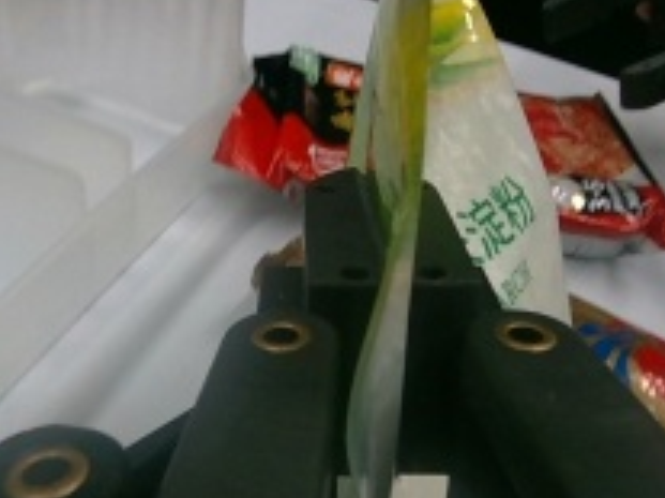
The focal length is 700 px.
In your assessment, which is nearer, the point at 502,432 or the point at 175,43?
the point at 502,432

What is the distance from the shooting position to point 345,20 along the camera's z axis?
1.859ft

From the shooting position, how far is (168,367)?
25.9 cm

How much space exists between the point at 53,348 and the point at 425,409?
0.205 m

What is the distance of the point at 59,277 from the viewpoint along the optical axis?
23.2 cm

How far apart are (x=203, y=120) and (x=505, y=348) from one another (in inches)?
9.36

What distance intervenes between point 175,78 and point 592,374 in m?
0.327

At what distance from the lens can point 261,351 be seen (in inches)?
2.97

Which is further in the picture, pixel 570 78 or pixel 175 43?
pixel 570 78

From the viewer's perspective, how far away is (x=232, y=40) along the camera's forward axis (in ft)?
1.123

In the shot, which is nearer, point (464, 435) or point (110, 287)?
point (464, 435)

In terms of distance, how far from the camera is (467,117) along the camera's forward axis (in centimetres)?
14.8

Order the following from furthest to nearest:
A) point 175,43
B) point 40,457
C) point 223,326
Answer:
point 175,43
point 223,326
point 40,457

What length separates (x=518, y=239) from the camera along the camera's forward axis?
0.151m

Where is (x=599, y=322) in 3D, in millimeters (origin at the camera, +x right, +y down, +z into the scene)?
(109, 30, 288)

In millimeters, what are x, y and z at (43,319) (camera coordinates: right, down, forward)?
(-99, 24, 237)

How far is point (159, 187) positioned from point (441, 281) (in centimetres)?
21.7

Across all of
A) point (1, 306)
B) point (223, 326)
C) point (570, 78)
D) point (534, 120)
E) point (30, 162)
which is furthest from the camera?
point (570, 78)

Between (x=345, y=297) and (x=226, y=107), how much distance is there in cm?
23.9

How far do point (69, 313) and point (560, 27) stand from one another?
0.994ft

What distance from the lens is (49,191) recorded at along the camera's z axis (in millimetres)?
242

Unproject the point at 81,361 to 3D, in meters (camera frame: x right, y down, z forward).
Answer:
(-0.092, 0.041, 0.254)

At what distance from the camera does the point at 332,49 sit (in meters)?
0.515
